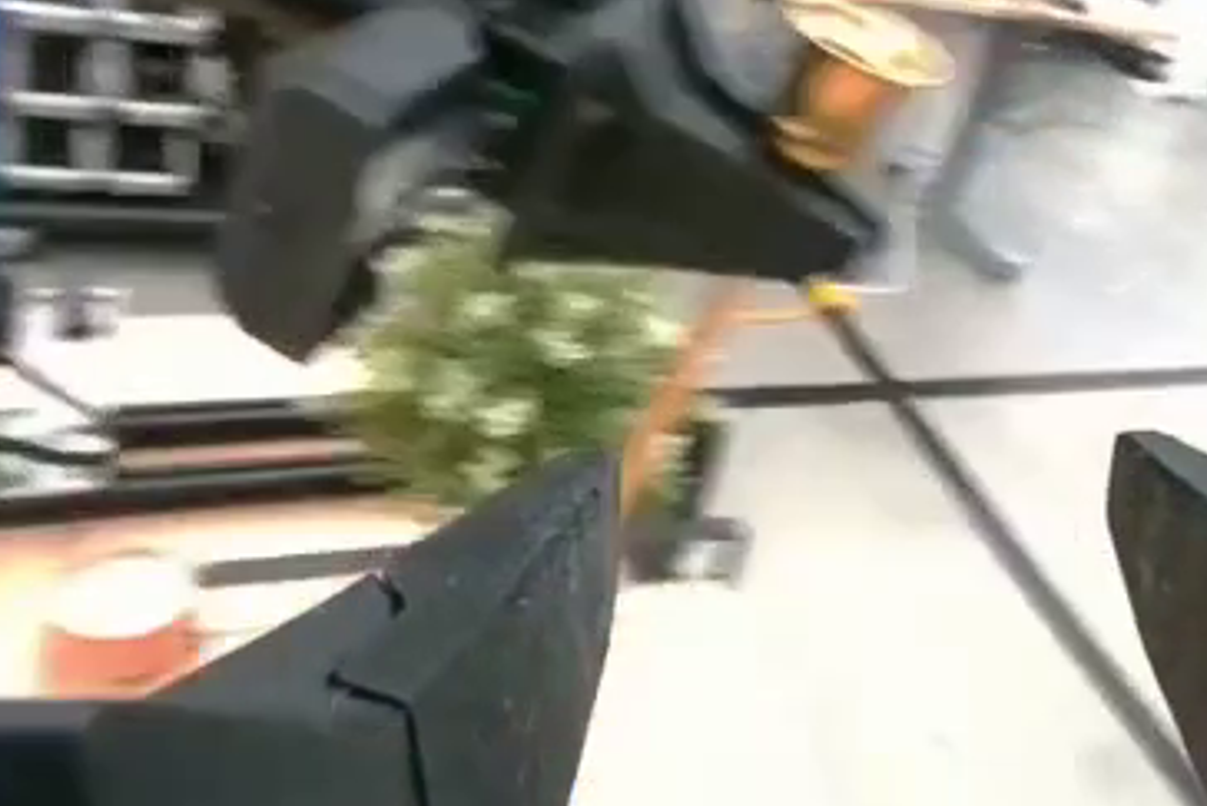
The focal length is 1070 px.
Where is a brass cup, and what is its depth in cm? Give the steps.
Position in the image: (870, 61)
Endpoints: (857, 157), (870, 8)
Apparent size = √((870 − 857)² + (157 − 8)²) = 150 px
Real size ≈ 3.1 cm
Depth = focal length × real size / apparent size = 1070 × 3.1 / 150 = 22.1 cm
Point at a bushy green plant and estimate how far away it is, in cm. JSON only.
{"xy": [515, 353], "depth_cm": 48.9}
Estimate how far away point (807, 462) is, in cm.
216.9
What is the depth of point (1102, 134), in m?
4.54
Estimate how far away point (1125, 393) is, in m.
2.73
